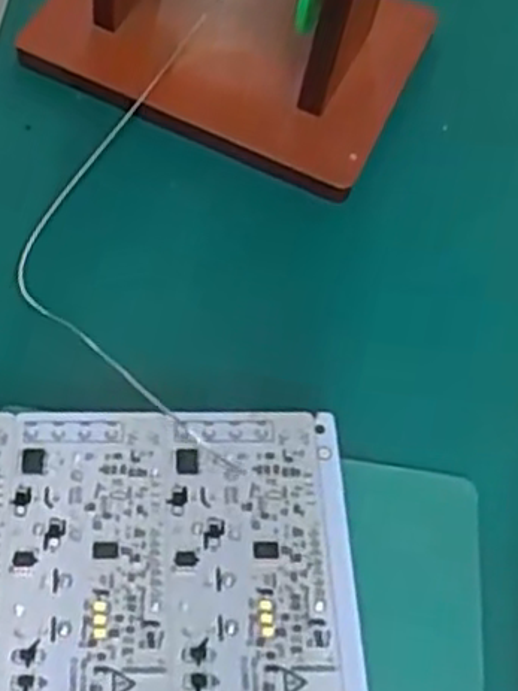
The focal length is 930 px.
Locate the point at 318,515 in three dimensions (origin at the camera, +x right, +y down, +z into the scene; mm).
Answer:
(15, 45, 261)

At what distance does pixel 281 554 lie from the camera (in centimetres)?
25.6

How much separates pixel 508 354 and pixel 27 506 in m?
0.349

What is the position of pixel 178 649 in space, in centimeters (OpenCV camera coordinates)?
(-2.1, 7.5, 24.3)

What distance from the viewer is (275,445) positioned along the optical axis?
0.268 meters

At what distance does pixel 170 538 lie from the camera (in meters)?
0.254

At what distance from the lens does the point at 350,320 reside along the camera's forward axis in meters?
0.542

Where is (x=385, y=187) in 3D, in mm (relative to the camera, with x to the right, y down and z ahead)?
(65, -83, 489)

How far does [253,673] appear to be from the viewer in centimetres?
24.4

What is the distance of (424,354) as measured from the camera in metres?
0.548

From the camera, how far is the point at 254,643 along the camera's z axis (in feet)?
0.808

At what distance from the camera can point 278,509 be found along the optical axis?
0.261 metres

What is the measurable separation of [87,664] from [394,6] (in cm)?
26.4

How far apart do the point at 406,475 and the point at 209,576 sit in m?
0.074

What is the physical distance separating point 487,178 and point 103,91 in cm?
22.0

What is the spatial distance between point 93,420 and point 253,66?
0.170 meters

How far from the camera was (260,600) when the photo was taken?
25.1 cm
